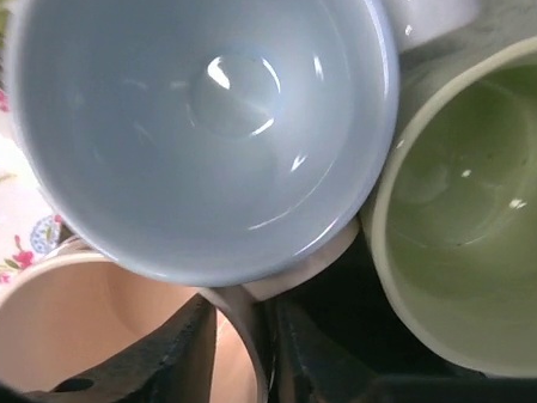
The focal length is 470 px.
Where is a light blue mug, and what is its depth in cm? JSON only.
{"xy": [202, 101], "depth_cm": 14.1}
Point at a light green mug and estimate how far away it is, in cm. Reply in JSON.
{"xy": [498, 217], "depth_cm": 19.5}
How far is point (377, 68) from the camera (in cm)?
9.9
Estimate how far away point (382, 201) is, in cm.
11.1
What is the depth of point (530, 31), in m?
0.177
